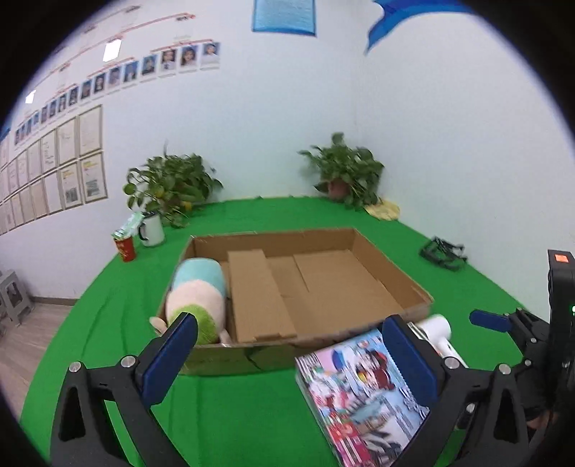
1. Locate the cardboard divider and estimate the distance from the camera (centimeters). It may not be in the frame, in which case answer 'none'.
(257, 298), 34.1 cm
